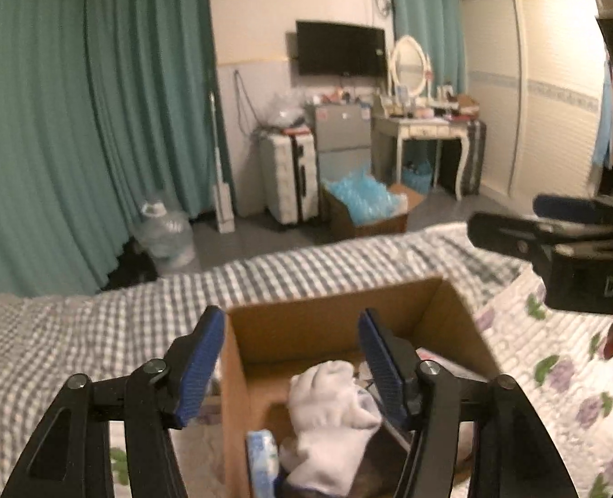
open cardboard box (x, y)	(336, 322)
